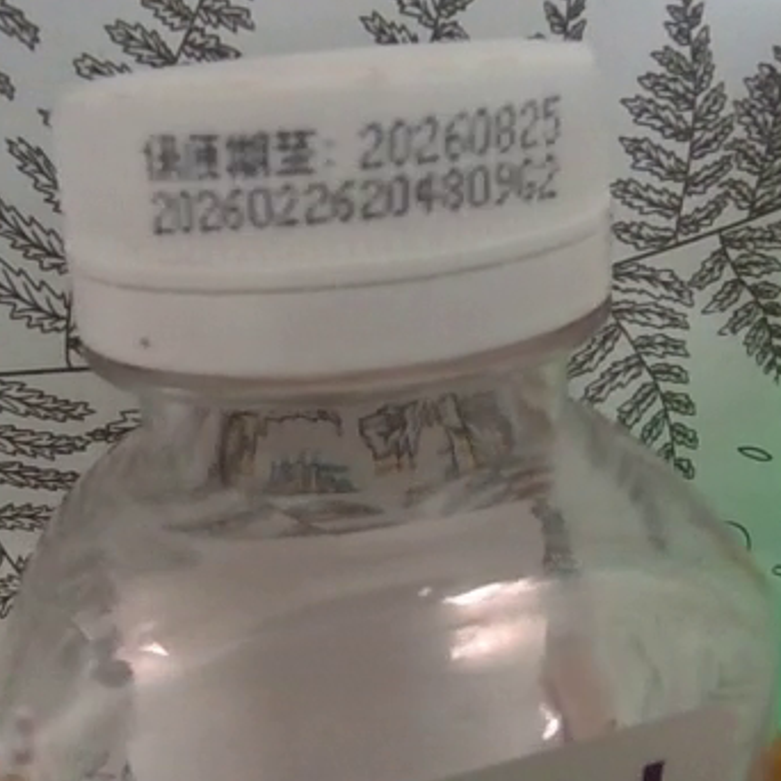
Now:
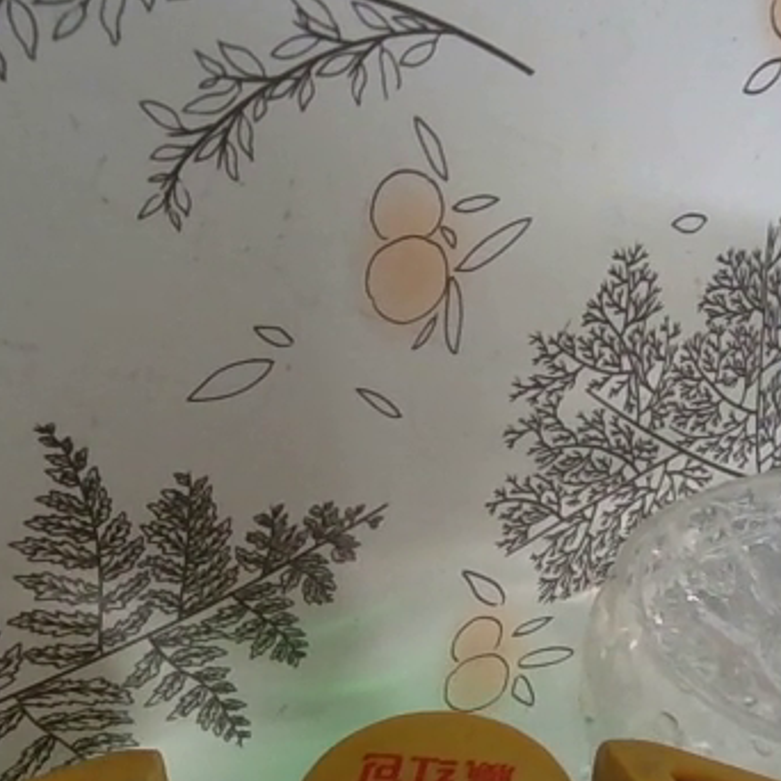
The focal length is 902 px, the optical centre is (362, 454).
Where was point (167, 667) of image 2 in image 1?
[729, 273]
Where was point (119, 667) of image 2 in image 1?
[688, 262]
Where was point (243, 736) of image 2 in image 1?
out of view
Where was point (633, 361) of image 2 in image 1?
out of view
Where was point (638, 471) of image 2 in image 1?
out of view
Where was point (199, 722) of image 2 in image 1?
[745, 345]
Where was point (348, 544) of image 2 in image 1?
out of view
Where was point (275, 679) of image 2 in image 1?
out of view
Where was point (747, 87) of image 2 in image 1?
out of view
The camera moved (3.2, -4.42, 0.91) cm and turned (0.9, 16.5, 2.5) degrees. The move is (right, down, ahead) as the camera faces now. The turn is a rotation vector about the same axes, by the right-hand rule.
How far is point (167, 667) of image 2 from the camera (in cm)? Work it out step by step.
Same point in image 1: (729, 273)
Lens distortion: small
Without the rotation = (729, 273) rotated by (-0.9, -16.5, -2.5) degrees = (443, 290)
Shift in y = 290 - 667 = -377 px
Pixels from centre = 290 - 454 = -164 px
Depth = (focal length * move down - pixels from centre * move ahead) / shift = (902 * (-4.42) - (-164) * 0.91) / (-377) = (-3986.84 - (-149.24)) / (-377) = -3837.6 / (-377) = 10.2 cm
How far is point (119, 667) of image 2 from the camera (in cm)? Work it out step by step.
Same point in image 1: (688, 262)
Lens distortion: small
Without the rotation = (688, 262) rotated by (-0.9, -16.5, -2.5) degrees = (407, 280)
Shift in y = 280 - 667 = -387 px
Pixels from centre = 280 - 454 = -174 px
Depth = (focal length * move down - pixels from centre * move ahead) / shift = (902 * (-4.42) - (-174) * 0.91) / (-387) = (-3986.84 - (-158.34)) / (-387) = -3828.5 / (-387) = 9.9 cm
